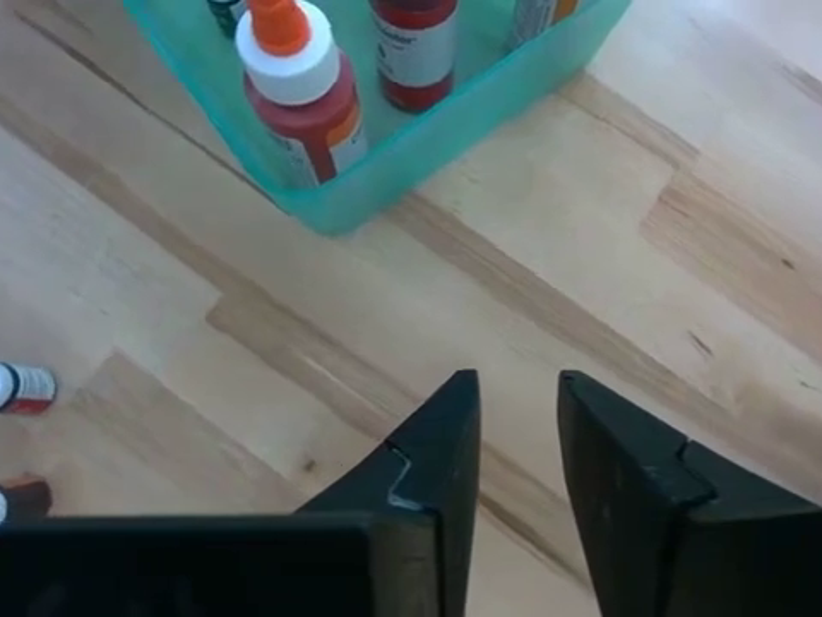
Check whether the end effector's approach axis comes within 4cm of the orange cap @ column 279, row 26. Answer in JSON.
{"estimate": false}
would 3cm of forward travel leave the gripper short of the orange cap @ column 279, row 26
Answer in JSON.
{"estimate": true}
